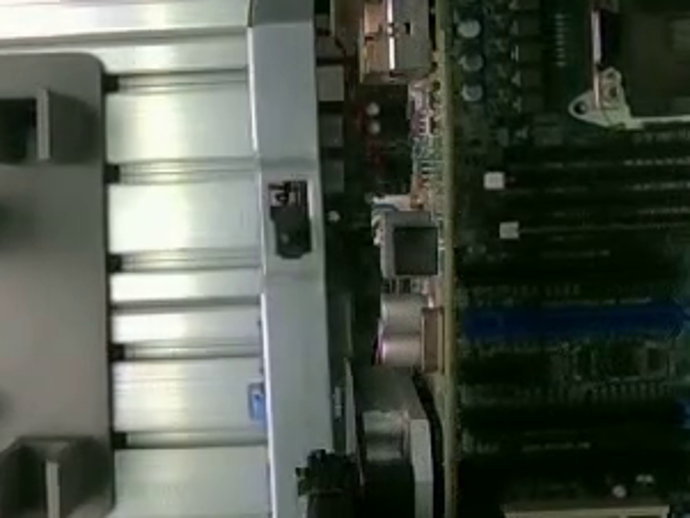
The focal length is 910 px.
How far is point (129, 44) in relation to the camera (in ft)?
1.323

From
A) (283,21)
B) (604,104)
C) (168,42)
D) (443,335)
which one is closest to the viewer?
(443,335)

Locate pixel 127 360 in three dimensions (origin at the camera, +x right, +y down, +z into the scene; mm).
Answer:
(-99, 46, 415)

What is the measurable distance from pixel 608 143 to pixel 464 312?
94 millimetres

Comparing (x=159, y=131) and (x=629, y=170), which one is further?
(x=159, y=131)

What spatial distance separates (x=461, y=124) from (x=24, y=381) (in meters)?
0.227

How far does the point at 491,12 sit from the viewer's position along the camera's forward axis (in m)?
0.375

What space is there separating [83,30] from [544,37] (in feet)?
0.670

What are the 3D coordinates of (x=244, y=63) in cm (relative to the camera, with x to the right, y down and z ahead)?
(-4.5, -8.8, 40.2)

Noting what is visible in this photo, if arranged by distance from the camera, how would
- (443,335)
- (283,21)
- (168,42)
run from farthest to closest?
(168,42)
(283,21)
(443,335)

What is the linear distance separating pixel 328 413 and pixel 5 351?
23.0 centimetres

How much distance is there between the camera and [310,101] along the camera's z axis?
230mm

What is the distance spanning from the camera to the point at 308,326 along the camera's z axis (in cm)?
23.4

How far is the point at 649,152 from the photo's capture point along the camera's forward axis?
1.237ft

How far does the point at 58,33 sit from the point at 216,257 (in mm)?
124

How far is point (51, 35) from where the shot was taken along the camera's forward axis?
405 mm

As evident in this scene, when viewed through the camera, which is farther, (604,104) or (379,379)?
(604,104)

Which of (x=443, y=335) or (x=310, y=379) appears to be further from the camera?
(x=310, y=379)

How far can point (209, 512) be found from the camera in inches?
16.46

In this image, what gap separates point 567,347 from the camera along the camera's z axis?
1.265 ft

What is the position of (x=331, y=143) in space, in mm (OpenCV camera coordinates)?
(-6, -48, 371)

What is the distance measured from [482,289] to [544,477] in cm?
8.5

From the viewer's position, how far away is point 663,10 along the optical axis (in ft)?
1.222
